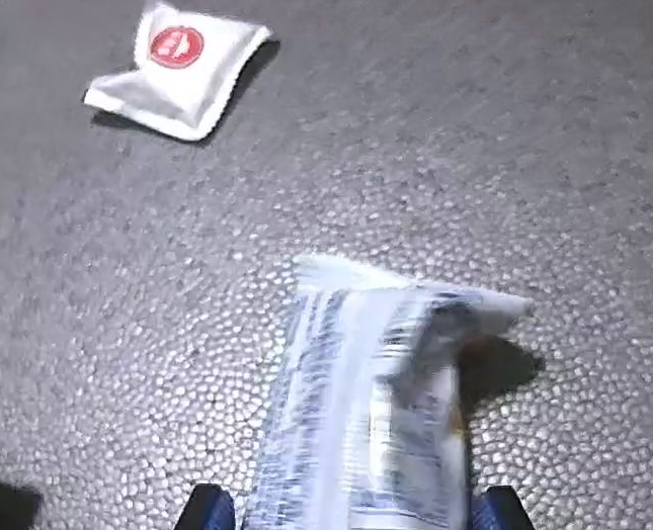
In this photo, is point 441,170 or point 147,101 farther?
point 147,101

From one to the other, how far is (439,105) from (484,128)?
18 mm

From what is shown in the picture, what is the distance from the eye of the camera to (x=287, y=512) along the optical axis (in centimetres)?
10.6

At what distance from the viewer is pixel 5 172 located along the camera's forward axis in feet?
0.758

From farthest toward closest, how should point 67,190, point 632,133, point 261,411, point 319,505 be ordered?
point 67,190 → point 632,133 → point 261,411 → point 319,505

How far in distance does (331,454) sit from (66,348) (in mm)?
104

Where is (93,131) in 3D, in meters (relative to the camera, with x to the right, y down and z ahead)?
(-0.091, -0.054, 0.232)

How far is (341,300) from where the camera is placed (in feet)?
0.417

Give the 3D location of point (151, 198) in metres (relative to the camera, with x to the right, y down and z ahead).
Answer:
(-0.058, -0.023, 0.203)

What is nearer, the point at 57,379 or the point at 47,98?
the point at 57,379

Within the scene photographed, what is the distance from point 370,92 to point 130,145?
8.9 cm

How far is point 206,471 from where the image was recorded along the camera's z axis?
14.5 cm

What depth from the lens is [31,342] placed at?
0.585ft

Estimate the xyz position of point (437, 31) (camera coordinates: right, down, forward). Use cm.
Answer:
(4.2, -9.1, 22.9)

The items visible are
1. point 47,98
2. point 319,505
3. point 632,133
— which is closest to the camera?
point 319,505

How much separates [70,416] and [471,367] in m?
0.109

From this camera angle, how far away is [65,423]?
0.525ft

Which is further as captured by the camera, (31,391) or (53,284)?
(53,284)

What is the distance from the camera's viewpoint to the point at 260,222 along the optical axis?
0.616 feet

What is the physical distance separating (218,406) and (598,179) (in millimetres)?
128

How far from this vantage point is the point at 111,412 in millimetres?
160

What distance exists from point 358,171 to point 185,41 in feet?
0.290

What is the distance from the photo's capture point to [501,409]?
142 millimetres
